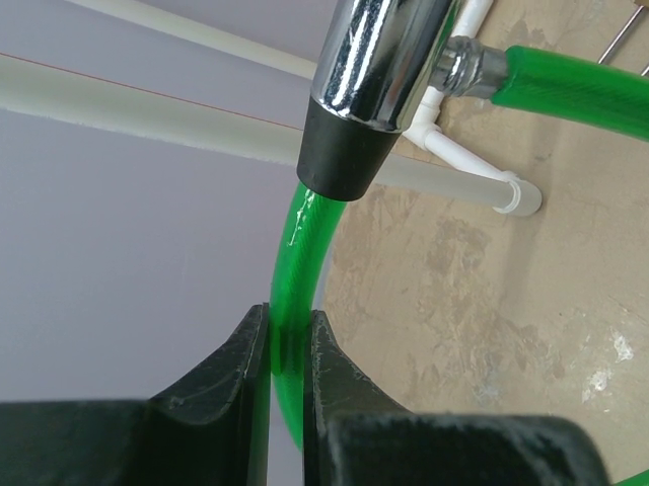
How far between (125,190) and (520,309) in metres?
0.516

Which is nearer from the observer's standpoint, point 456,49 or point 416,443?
point 416,443

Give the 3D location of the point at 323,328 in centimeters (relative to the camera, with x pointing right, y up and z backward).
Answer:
(0.0, -2.3, -11.9)

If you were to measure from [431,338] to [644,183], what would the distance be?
0.283m

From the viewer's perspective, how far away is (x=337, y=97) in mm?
83

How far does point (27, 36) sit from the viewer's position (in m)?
0.489

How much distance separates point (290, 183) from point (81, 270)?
1.099 ft

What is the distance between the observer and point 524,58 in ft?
0.288

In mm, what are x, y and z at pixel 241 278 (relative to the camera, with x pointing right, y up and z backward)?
(-137, -59, -715)

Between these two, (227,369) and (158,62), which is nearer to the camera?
(227,369)

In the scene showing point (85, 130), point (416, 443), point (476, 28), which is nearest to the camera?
point (416, 443)

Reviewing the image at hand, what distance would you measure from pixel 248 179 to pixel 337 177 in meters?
0.602

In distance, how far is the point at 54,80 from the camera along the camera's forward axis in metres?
0.202

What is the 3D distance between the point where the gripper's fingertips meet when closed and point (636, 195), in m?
0.361

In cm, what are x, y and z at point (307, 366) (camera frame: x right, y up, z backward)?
(-0.4, -2.6, -9.2)

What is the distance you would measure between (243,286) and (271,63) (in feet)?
1.141

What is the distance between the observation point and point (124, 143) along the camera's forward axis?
575 mm

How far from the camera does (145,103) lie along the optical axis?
226 millimetres

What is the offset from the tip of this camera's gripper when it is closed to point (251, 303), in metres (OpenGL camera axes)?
(-0.112, -0.077, -0.587)

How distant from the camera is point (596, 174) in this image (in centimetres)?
39.8

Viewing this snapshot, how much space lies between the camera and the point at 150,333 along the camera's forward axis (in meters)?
0.659

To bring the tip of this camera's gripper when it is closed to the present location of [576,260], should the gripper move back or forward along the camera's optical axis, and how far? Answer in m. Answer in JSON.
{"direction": "forward", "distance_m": 0.261}

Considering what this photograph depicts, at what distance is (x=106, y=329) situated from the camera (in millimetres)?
625

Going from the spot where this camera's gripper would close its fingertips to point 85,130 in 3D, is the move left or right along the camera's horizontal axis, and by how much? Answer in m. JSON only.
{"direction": "left", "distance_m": 0.296}

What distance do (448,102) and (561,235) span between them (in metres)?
0.225

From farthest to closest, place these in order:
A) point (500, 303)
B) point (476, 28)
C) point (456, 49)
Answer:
point (476, 28) → point (500, 303) → point (456, 49)

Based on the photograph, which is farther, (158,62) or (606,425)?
(158,62)
